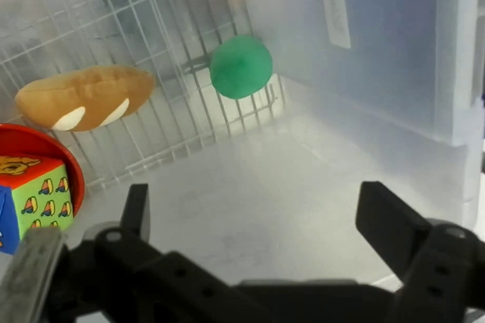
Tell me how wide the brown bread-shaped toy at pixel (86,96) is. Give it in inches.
2.5 inches
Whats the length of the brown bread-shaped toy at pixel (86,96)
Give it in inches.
5.5 inches
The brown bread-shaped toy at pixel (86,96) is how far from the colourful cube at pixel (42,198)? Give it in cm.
11.4 centimetres
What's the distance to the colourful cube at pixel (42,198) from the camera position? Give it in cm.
39.6 centimetres
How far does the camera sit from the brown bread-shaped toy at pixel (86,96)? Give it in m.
0.390 metres
